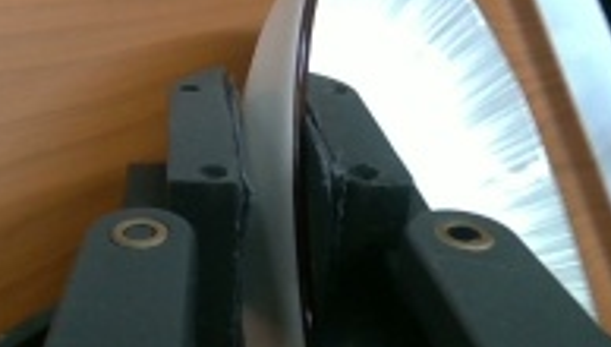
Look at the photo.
- Depth estimate for the spot at pixel 244,235, please. A rough figure will do.
- 3 in
- Which has the larger depth value, the spot at pixel 461,67 or the spot at pixel 7,115?
- the spot at pixel 461,67
- Estimate the distance between the camera and the spot at pixel 70,14. A rough figure will do.
- 5 in
- What is the distance between the camera and the spot at pixel 552,310? A rough figure will do.
- 3 in
- How far off is the spot at pixel 404,83 from whoever took this picture? A rough figure will do.
- 8 in
